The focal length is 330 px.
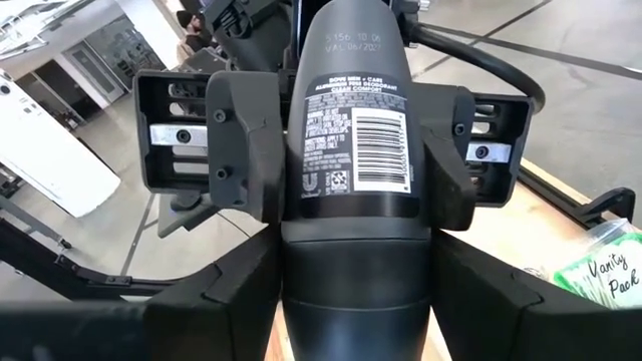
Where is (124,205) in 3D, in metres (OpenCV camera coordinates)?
(-2.120, 0.258, 3.491)

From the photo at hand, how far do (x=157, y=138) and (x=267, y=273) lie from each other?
9.7 cm

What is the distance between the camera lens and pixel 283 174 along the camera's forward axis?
84 millimetres

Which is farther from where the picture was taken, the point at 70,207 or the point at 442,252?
the point at 70,207

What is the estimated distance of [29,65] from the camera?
14.293ft

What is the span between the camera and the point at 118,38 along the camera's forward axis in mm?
4943

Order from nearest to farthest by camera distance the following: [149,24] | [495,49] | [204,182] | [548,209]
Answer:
[204,182] < [548,209] < [495,49] < [149,24]

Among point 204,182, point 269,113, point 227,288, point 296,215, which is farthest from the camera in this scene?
point 204,182

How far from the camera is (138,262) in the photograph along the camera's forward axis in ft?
8.311

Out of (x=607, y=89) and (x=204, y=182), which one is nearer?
(x=204, y=182)

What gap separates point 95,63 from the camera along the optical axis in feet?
16.056

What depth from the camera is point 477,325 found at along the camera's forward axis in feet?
0.237

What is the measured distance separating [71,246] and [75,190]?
59.7 cm

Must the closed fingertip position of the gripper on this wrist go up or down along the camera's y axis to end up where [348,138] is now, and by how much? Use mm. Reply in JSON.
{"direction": "up", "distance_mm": 30}

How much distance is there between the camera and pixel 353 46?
0.095m

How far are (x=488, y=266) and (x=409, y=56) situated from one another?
3451 mm

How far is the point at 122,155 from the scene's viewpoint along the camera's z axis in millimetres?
4389

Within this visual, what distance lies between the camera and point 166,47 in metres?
5.017

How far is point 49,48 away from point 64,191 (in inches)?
94.34

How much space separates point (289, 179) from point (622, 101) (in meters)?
2.245

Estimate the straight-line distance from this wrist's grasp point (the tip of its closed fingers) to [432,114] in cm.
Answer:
6.1

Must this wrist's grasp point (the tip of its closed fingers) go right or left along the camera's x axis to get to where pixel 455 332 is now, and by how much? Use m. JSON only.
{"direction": "right", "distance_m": 0.024}

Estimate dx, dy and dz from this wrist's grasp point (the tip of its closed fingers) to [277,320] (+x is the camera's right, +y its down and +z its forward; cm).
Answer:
(-9.0, 23.5, 48.0)

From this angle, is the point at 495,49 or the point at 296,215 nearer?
the point at 296,215

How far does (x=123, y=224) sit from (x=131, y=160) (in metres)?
1.402

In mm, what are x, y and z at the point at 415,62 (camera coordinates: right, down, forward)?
(883, -1103, 3013)

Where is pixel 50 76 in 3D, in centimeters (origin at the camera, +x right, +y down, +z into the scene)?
(-388.8, -150.3, 462.9)
